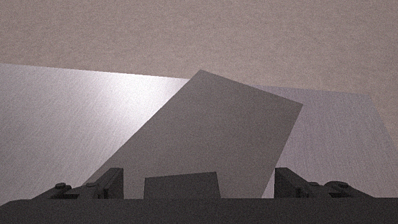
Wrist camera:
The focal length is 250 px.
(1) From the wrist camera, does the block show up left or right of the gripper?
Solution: left
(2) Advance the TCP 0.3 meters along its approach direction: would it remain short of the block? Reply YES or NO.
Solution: NO
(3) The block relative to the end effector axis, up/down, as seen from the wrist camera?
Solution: 0.067 meters down
